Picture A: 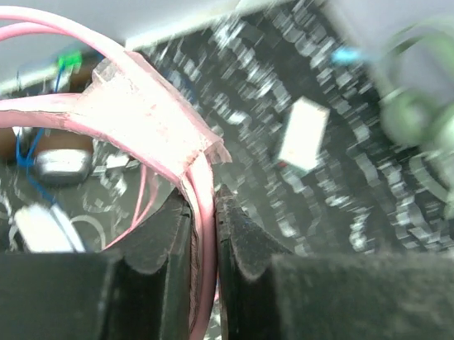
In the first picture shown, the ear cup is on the right.
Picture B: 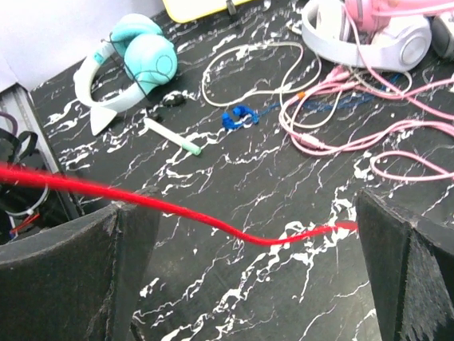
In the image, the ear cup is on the left.
